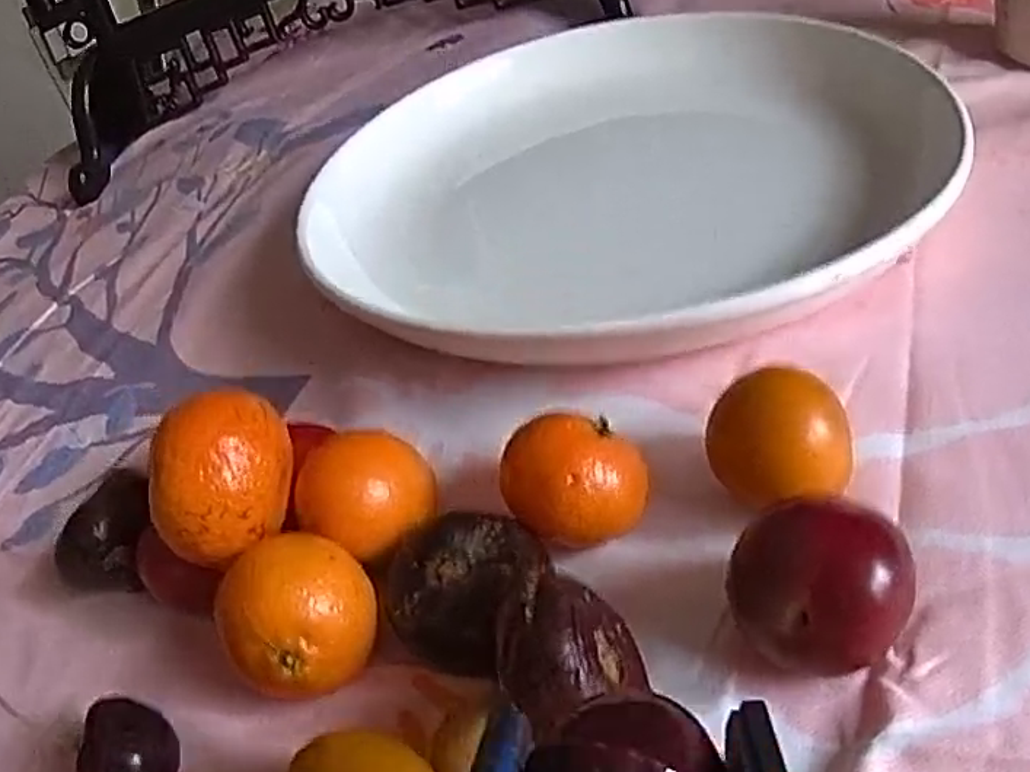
- If the image were mistakenly rotated 180 degrees, which side of centre would the red plum land on, left or right?
[A] left
[B] right
- [A] left
- For the red plum to be kept by the crop, which half of the frame should be trimmed off, right or left?
[A] left
[B] right
- [A] left
